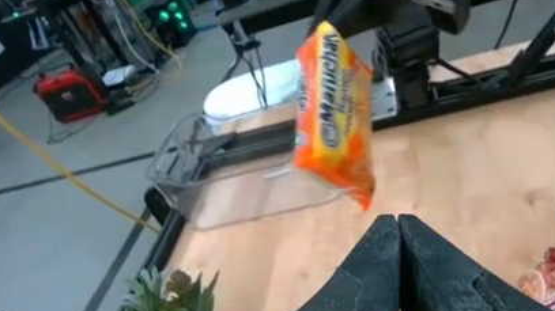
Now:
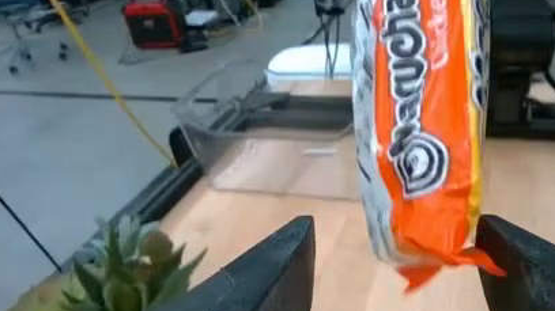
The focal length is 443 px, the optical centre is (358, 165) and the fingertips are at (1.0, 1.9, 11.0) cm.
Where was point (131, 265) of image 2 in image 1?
[163, 301]
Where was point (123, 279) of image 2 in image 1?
[166, 310]
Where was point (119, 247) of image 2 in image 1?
[151, 291]
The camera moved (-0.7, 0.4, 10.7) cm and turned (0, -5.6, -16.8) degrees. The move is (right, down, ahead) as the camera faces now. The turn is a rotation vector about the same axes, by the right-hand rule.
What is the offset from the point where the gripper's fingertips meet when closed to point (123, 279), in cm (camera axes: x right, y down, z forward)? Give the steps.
In image 1: (166, 310)
Lens distortion: small
With the camera's turn undone = (166, 310) rotated by (0, 5.6, 16.8) degrees = (183, 251)
Disparity in x = 183 - 123 = 60 px
Pixels from centre = 183 - 358 = -175 px
Depth = (focal length * move right - pixels from centre * move ahead) / disparity = (443 * (-0.7) - (-175) * 10.7) / 60 = (-310.1 - (-1872.5)) / 60 = 1562.4 / 60 = 26.0 cm
Right of the camera: about -14.0 cm
Down from the camera: about 6.7 cm
Offset = (right, down, depth) - fingertips = (-14.0, 6.7, 26.0) - (1.0, 1.9, 11.0) = (-15.0, 4.8, 15.0) cm
Between the fingers? no
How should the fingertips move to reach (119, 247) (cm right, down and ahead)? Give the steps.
In image 1: (151, 291)
Lens distortion: small
With the camera's turn undone = (151, 291) rotated by (0, 5.6, 16.8) degrees = (175, 229)
Disparity in x = 175 - 119 = 56 px
Pixels from centre = 175 - 358 = -183 px
Depth = (focal length * move right - pixels from centre * move ahead) / disparity = (443 * (-0.7) - (-183) * 10.7) / 56 = (-310.1 - (-1958.1)) / 56 = 1648 / 56 = 29.4 cm
Right of the camera: about -16.0 cm
Down from the camera: about 5.5 cm
Offset = (right, down, depth) - fingertips = (-16.0, 5.5, 29.4) - (1.0, 1.9, 11.0) = (-17.0, 3.6, 18.4) cm
Between the fingers? no
